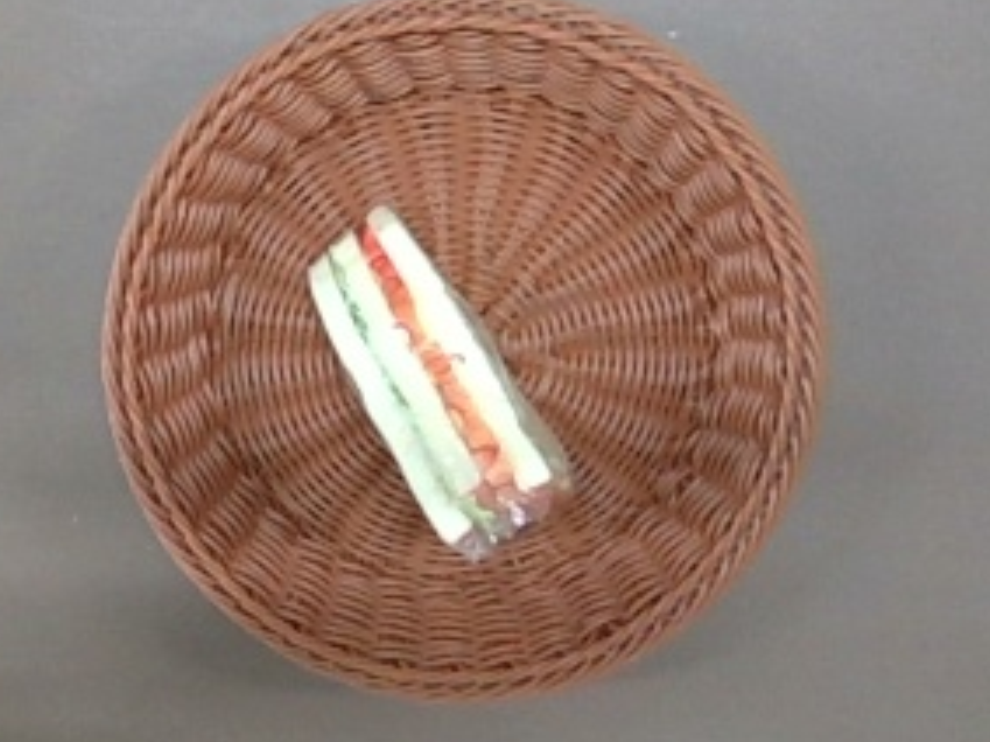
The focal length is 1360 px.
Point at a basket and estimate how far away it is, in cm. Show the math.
Location: (571, 169)
Edge pixels: (212, 597), (717, 92)
Apparent size = √((717 − 212)² + (597 − 92)²) = 714 px
Physical size ≈ 29.2 cm
Distance = focal length × physical size / apparent size = 1360 × 29.2 / 714 = 55.6 cm
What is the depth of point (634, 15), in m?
0.583
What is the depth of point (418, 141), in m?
0.582
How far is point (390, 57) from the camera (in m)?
0.551
